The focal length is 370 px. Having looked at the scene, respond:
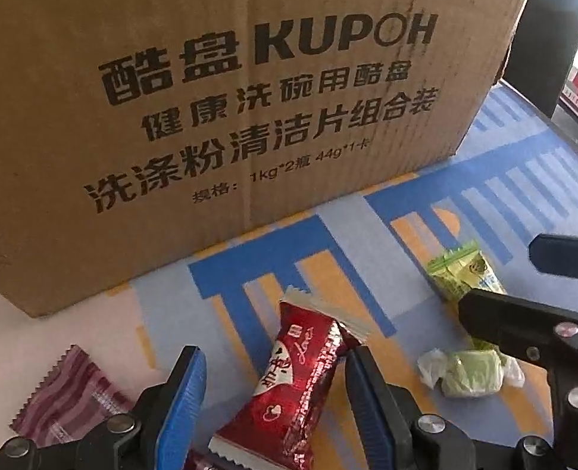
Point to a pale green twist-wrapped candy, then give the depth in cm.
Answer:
(469, 373), 11.6 cm

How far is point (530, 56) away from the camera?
0.46 m

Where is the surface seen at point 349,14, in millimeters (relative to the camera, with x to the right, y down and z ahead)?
(17, -61, 88)

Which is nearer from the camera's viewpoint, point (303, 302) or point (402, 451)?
point (402, 451)

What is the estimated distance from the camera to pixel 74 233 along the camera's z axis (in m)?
0.10

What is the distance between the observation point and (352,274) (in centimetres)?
15.0

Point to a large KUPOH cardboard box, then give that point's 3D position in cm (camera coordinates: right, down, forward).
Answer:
(191,66), at (-2.3, -4.2, 8.1)

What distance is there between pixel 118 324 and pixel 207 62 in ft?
0.34

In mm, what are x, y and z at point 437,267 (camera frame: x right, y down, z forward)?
(63, 13, 144)

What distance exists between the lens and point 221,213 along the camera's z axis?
0.446 ft

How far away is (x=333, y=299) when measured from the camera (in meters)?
0.14

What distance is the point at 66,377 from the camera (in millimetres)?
112

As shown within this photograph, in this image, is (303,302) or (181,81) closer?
(181,81)

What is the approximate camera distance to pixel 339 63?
102 mm

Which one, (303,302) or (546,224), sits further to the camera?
(546,224)

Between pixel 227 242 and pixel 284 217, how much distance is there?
28mm

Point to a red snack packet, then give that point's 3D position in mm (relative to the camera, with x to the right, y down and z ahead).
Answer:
(294, 391), at (2, 47, 104)

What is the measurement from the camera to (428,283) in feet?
0.49

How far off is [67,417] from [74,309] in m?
0.05

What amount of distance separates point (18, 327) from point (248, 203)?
0.12 m
